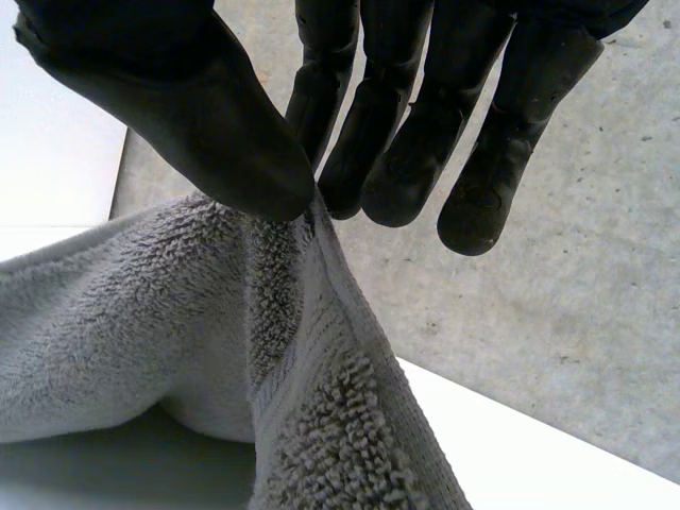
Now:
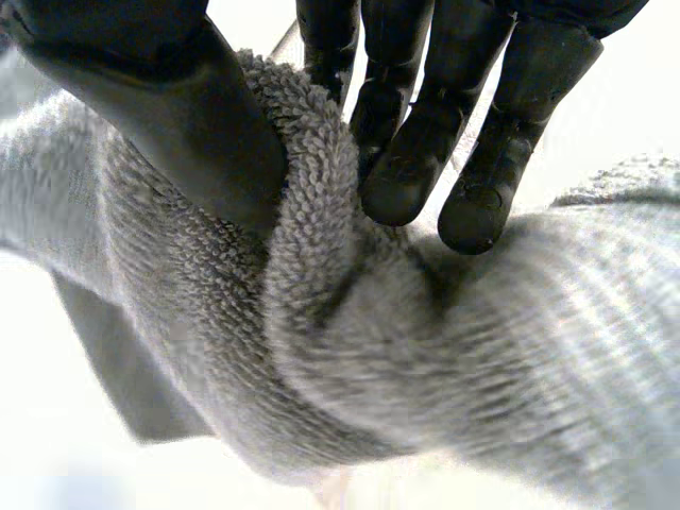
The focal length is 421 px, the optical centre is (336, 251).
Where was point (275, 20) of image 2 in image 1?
out of view
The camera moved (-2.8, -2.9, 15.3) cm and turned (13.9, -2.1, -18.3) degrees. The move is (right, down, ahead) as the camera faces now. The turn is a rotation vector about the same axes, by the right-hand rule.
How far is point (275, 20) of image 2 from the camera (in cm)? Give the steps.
Same point in image 1: out of view, so can't triangulate
Depth ≈ 90.6 cm
